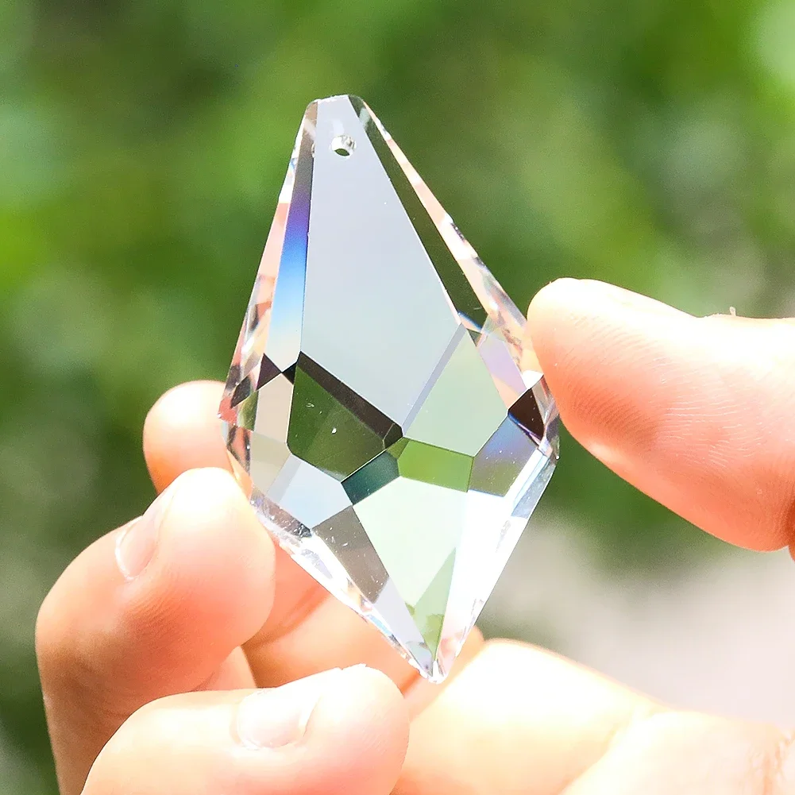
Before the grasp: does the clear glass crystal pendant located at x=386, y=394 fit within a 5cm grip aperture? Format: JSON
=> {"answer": true}
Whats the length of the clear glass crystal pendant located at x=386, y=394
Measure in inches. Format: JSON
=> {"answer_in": 2.3}
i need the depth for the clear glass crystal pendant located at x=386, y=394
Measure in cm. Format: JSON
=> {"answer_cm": 12.1}
